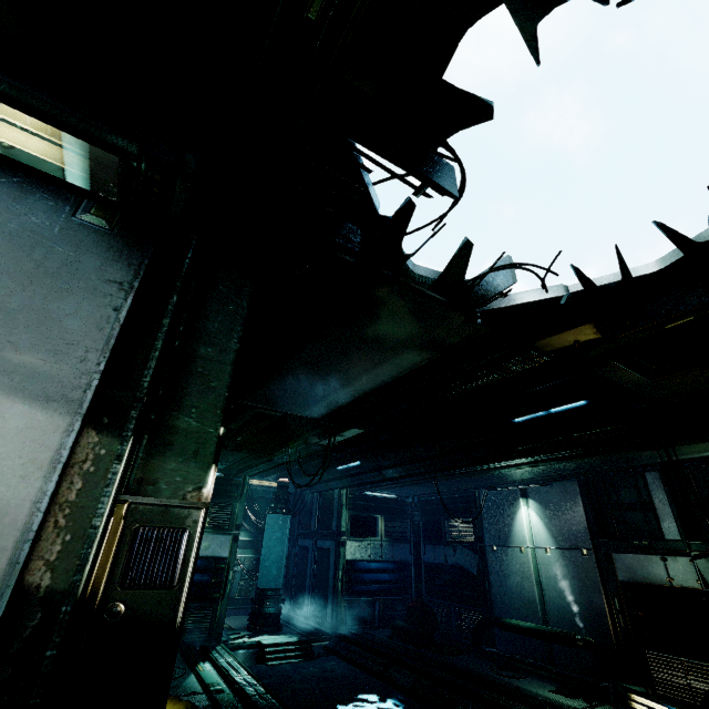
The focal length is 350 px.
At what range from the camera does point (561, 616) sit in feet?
30.1

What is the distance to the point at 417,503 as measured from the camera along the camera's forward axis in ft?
47.3

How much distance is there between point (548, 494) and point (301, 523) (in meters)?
9.97

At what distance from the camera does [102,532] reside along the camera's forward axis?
115 centimetres

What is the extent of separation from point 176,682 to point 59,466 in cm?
883

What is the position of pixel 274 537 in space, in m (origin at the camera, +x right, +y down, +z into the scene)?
(-3.00, 6.85, 13.25)

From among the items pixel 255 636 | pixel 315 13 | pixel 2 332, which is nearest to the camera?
pixel 2 332

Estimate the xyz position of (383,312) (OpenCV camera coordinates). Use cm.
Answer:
(26, -37, 315)

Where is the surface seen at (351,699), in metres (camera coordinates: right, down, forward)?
(-0.07, 8.24, 8.46)

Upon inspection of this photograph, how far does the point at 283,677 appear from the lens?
30.0ft

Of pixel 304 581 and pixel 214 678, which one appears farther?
pixel 304 581

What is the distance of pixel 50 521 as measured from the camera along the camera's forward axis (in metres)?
1.10

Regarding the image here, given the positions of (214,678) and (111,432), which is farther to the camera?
(214,678)

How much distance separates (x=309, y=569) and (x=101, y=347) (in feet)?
49.0

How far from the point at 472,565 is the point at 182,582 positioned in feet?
42.6

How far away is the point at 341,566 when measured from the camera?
40.2ft

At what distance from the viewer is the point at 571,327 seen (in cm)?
341

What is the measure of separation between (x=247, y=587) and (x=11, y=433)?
50.9 feet

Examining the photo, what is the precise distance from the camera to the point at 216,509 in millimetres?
10891

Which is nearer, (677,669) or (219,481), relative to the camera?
(677,669)

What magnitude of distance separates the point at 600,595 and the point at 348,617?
761 centimetres

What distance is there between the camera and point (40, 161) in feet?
4.70

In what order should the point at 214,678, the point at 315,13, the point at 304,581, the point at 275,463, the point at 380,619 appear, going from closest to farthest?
the point at 315,13 < the point at 214,678 < the point at 275,463 < the point at 380,619 < the point at 304,581
